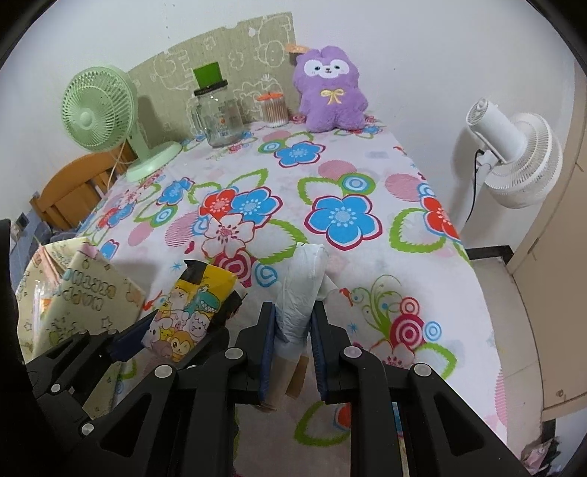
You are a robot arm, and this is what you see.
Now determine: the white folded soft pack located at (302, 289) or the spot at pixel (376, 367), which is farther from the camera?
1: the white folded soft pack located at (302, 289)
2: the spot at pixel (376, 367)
1: the white folded soft pack located at (302, 289)
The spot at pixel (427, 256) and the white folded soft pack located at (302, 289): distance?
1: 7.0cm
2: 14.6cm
2: 14.6cm
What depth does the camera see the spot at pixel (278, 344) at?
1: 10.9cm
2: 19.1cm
1: 10.9cm
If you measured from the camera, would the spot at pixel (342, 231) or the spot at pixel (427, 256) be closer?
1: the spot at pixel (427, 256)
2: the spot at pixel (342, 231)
1: the spot at pixel (427, 256)
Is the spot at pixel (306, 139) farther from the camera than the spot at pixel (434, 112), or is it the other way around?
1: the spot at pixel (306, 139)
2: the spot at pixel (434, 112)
2: the spot at pixel (434, 112)
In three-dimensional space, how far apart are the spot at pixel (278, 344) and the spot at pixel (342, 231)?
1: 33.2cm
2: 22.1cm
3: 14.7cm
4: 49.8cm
3: 14.7cm
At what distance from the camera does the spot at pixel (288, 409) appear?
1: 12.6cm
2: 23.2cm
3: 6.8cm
1: 12.6cm
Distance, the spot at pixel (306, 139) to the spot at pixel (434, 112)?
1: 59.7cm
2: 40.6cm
2: 40.6cm
